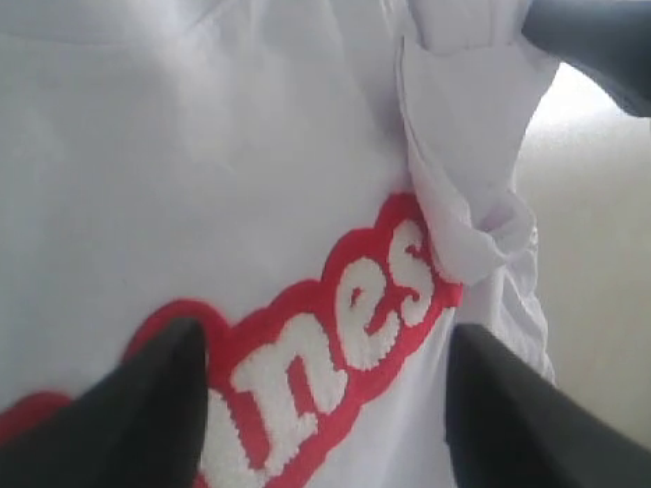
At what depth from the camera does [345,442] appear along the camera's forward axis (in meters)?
0.259

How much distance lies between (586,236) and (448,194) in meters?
0.257

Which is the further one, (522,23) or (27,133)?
(522,23)

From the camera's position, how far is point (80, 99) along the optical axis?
168mm

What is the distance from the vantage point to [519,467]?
0.090 meters

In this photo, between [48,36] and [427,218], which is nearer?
[48,36]

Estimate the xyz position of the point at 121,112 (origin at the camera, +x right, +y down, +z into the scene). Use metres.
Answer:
(-0.052, -0.034, 0.178)

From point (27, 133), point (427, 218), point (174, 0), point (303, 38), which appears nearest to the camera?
point (27, 133)

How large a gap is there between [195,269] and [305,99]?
0.253 ft

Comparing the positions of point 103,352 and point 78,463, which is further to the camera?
point 103,352

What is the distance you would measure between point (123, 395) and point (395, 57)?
0.216 m

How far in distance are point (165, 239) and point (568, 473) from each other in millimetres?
139

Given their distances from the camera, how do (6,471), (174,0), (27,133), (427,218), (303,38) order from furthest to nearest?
(427,218) > (303,38) > (174,0) > (27,133) > (6,471)

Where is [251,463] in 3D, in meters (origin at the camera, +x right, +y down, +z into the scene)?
(-0.023, 0.069, 0.221)

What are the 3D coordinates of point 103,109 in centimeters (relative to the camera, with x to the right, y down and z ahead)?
(-5.6, -3.4, 17.4)

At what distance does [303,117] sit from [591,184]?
0.361 metres

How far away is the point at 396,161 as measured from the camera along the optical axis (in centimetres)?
28.4

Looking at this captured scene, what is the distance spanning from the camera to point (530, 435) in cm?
8.7

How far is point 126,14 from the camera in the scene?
175 mm

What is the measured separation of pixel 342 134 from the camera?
0.258 metres

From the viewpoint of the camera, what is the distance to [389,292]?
11.02 inches

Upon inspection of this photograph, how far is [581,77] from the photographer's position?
0.524 metres
